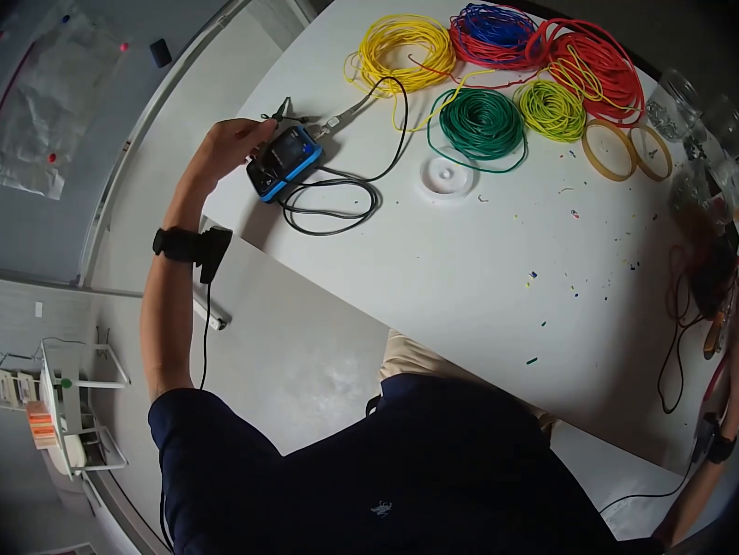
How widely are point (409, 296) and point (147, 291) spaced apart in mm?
295

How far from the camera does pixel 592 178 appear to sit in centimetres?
24.7

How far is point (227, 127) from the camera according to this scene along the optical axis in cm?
30.0

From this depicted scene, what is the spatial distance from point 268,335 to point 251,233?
0.916 m

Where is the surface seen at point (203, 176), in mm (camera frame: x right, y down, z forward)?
(-185, -113, 264)

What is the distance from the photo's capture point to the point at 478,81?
0.299 metres

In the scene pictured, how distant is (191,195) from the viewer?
25.9cm

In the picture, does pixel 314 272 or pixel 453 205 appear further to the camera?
pixel 314 272

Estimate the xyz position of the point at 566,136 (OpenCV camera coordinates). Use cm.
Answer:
(23.6, -16.5, 24.7)

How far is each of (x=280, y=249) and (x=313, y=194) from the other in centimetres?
8.1

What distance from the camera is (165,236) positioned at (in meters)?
0.251

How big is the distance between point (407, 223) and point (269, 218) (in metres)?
0.180

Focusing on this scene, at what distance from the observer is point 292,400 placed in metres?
1.115

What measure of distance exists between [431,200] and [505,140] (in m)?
0.114

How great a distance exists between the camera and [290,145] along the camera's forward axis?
328 mm

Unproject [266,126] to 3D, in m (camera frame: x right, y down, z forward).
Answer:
(-0.134, -0.198, 0.318)

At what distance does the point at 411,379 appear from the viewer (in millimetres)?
464

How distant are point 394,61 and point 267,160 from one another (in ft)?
0.806

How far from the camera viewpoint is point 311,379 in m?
1.108
